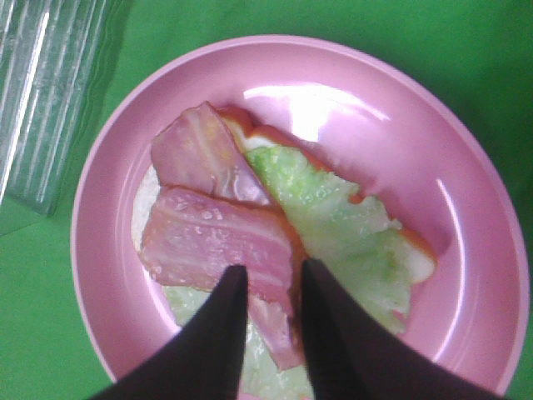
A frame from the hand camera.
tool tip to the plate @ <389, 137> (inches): 4.1
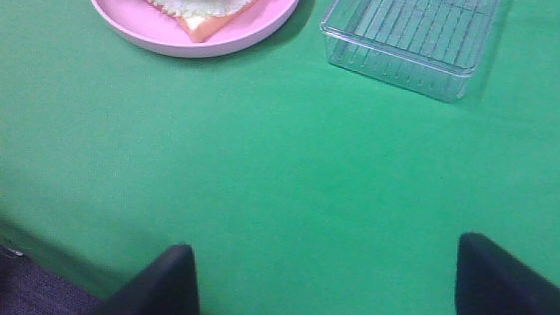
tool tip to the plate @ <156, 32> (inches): 14.9
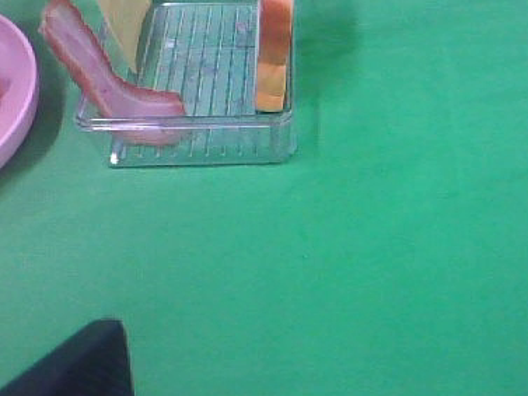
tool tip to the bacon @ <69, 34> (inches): 13.8
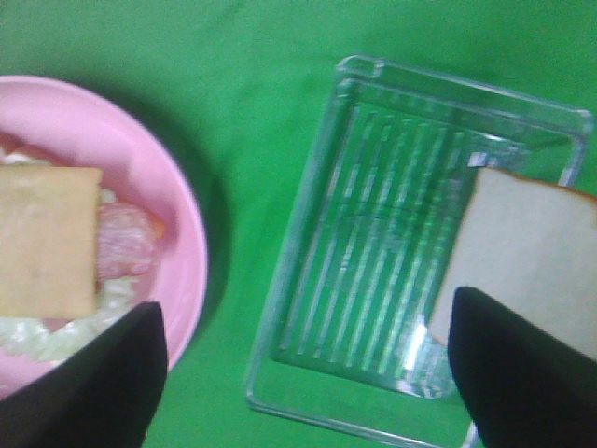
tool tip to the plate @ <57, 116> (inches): 9.4
